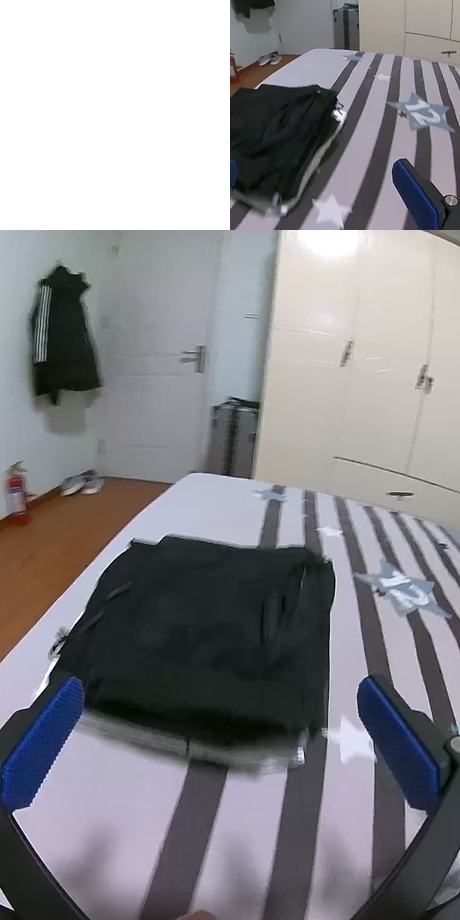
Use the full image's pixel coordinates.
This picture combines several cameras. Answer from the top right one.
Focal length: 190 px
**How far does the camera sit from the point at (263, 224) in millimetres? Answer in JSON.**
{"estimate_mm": 261}

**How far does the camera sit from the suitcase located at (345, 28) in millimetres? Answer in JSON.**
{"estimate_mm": 1598}

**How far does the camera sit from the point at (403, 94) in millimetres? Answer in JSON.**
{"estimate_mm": 631}

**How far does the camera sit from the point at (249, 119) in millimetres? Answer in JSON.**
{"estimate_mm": 320}

